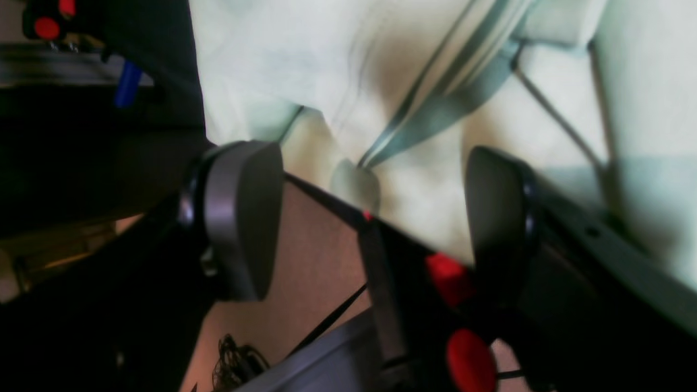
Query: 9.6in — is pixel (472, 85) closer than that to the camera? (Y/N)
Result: Y
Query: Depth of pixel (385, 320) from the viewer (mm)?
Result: 131mm
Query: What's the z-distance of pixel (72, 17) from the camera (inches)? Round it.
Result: 16in
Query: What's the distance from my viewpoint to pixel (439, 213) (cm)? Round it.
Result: 13cm
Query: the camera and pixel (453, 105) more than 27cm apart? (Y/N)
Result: N
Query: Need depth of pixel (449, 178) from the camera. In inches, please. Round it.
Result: 5in
